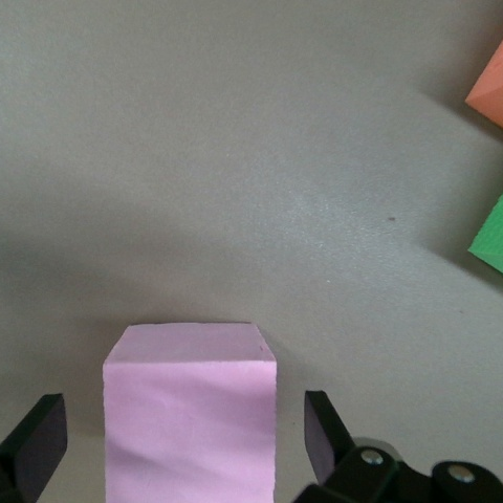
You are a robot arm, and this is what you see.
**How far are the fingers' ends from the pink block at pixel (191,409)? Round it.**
Approx. 2 cm

